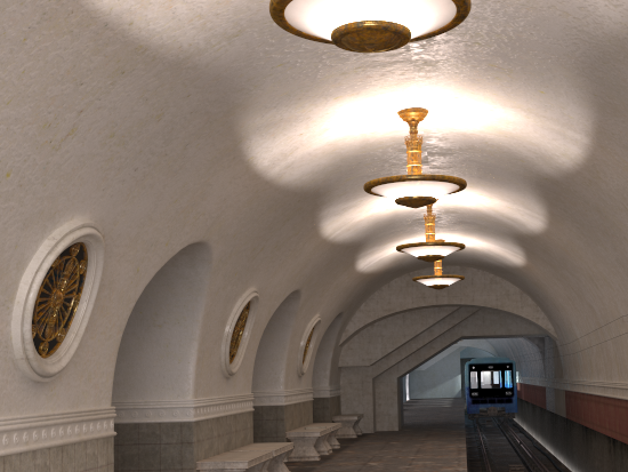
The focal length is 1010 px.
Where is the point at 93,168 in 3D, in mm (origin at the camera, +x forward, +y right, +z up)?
(7247, -1535, 466)

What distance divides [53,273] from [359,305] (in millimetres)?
16776

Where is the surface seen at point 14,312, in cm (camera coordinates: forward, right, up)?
(701, -202, -52)

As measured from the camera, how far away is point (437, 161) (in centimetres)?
1229

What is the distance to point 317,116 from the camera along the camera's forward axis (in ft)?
31.2

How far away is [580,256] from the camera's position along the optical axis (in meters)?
14.4

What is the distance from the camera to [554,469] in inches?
978

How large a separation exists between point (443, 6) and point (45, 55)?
227 cm

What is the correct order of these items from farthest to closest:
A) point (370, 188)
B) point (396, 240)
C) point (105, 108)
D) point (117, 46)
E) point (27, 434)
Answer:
point (396, 240), point (370, 188), point (27, 434), point (105, 108), point (117, 46)

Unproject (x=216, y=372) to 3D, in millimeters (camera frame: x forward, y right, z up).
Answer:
(12812, -1223, -1714)

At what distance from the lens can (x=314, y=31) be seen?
17.0ft

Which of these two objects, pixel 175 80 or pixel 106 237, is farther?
pixel 106 237

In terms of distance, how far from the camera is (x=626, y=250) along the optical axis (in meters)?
11.6

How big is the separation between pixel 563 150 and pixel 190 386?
503cm

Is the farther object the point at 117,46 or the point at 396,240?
the point at 396,240

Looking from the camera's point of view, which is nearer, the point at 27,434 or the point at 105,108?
the point at 105,108

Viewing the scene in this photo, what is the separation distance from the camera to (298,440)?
17578mm

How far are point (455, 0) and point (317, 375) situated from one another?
19.2 metres

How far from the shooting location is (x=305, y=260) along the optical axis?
50.1 ft

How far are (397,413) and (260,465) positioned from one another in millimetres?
13738

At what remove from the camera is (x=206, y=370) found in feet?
40.4

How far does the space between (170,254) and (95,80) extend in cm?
352

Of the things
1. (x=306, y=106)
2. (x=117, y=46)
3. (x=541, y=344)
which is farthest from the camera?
(x=541, y=344)
